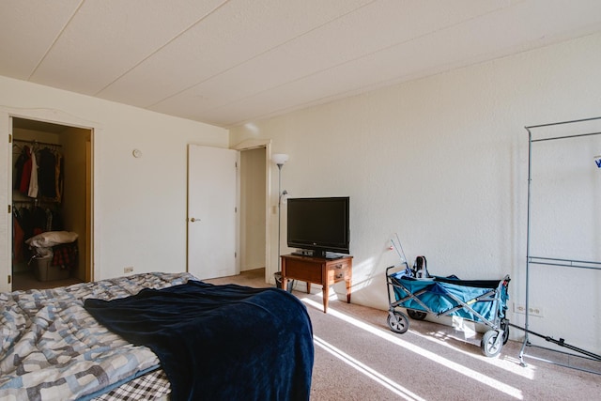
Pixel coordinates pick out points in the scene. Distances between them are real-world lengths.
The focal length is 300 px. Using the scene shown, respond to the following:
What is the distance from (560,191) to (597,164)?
321 mm

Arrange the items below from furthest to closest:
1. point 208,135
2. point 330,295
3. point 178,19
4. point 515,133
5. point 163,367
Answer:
point 208,135, point 330,295, point 515,133, point 178,19, point 163,367

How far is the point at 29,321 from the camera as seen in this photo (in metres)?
1.42

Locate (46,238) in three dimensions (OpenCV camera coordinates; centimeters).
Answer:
(-390, 58, 462)

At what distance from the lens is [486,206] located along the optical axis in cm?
279

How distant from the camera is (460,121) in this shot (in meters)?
2.95

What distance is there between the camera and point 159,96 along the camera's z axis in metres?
3.79

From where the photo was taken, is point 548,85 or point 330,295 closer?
point 548,85

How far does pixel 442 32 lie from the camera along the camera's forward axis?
2346 millimetres

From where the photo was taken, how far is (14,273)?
5074 mm

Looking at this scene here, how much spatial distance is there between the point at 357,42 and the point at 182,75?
1.85 metres

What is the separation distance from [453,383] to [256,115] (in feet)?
13.0

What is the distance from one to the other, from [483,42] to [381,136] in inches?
50.5

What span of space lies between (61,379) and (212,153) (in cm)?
433

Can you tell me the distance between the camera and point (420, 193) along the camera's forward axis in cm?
319

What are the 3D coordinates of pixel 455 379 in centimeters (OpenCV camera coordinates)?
(106, 123, 206)

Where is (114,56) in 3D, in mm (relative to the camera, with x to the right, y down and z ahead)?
(-1721, -1327, 2781)

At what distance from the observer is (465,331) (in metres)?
2.60

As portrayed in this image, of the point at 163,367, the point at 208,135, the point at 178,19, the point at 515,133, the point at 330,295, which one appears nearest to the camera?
the point at 163,367

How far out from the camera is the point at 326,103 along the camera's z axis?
4000mm

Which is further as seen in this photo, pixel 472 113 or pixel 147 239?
pixel 147 239

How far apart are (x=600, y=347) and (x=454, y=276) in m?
1.08

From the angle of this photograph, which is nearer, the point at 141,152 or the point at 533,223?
the point at 533,223
